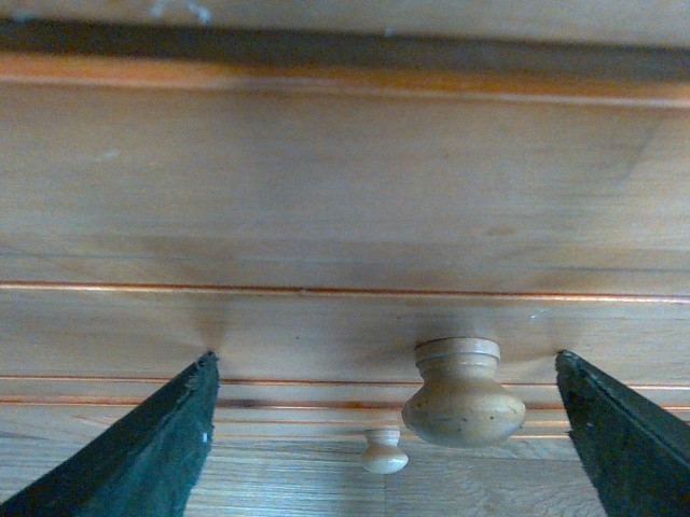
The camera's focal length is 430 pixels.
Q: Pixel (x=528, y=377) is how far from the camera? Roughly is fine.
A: 12 cm
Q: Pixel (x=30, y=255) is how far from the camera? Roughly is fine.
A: 6 cm
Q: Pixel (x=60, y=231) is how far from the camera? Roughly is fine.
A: 6 cm
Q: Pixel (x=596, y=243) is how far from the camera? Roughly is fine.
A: 6 cm
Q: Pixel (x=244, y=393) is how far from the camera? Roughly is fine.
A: 14 cm
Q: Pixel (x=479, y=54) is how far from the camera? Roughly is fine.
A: 3 cm
